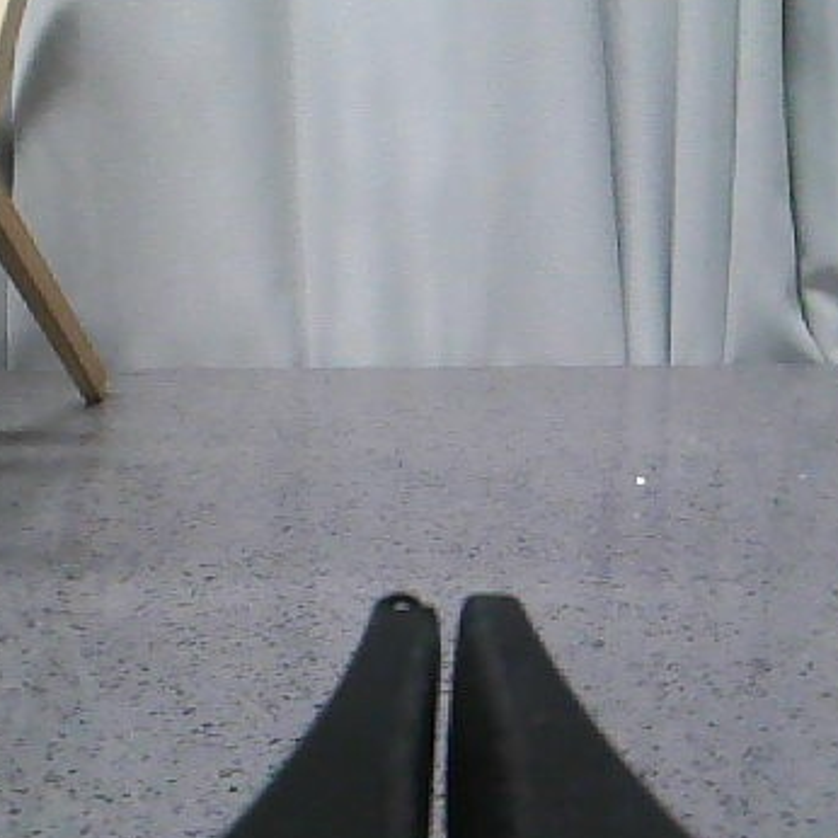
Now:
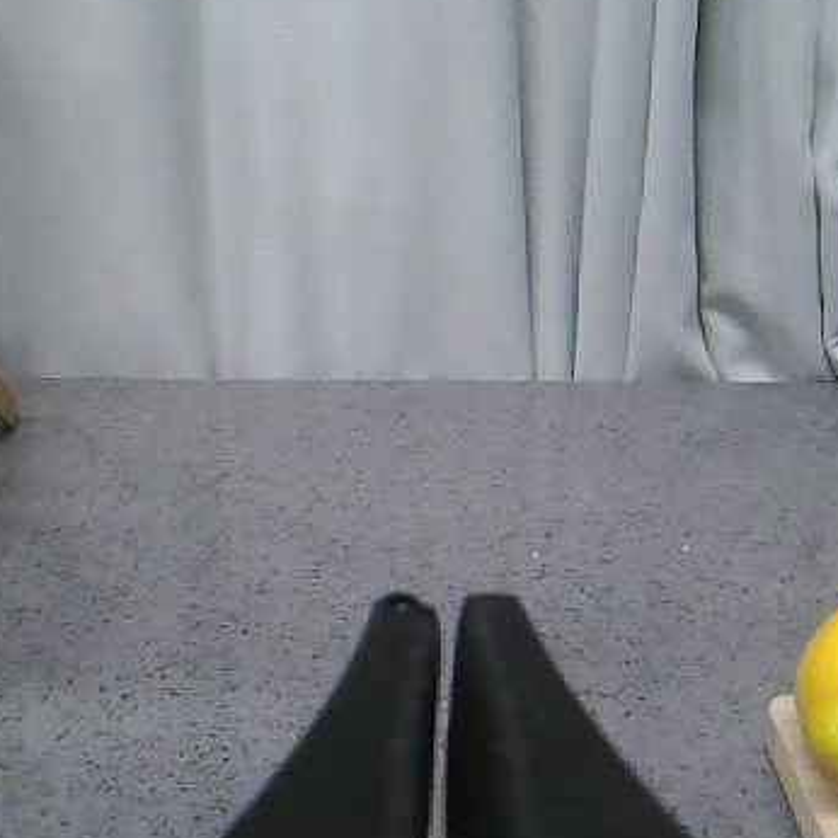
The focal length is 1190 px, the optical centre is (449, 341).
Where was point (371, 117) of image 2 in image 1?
[457, 92]
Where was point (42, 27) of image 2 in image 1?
[140, 8]
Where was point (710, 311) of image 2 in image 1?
[811, 290]
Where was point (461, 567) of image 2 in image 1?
[561, 490]
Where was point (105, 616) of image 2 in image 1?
[189, 524]
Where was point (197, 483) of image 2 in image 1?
[283, 435]
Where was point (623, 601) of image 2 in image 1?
[738, 512]
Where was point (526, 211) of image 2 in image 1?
[615, 187]
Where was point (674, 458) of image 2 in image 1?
[782, 414]
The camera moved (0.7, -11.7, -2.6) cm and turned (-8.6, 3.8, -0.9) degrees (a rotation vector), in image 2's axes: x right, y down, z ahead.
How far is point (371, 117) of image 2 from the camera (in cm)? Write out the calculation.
Same point in image 1: (457, 92)
Lens distortion: small
Corrected for the turn = (457, 92) rotated by (8.6, -3.8, 0.9) degrees = (382, -103)
Parallax in y = -103 − 117 = -220 px
Pixels from centre = -103 − 341 = -444 px
Depth = (focal length × move down − pixels from centre × move ahead) / parallax = (1190 × (-11.7) − (-444) × (-2.6)) / (-220) = (-13923 − 1154.4) / (-220) = -15077.4 / (-220) = 68.5 cm
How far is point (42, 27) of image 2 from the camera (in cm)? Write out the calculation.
Same point in image 1: (140, 8)
Lens distortion: small
Corrected for the turn = (140, 8) rotated by (8.6, -3.8, 0.9) degrees = (41, -210)
Parallax in y = -210 − 27 = -237 px
Pixels from centre = -210 − 341 = -551 px
Depth = (focal length × move down − pixels from centre × move ahead) / parallax = (1190 × (-11.7) − (-551) × (-2.6)) / (-237) = (-13923 − 1432.6) / (-237) = -15355.6 / (-237) = 64.8 cm
